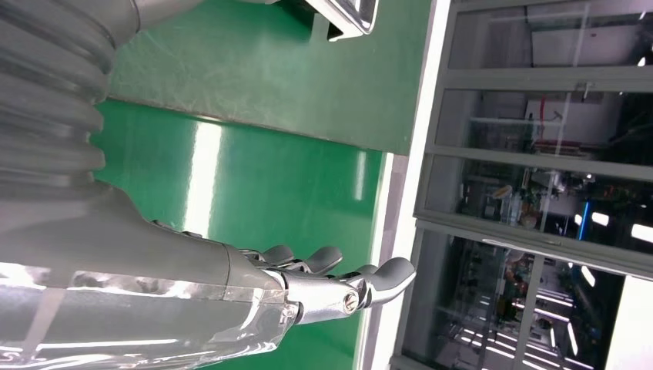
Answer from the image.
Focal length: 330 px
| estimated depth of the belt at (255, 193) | 1.4 ft |
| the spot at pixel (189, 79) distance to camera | 1.0 ft |
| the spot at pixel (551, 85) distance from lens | 7.4 ft |
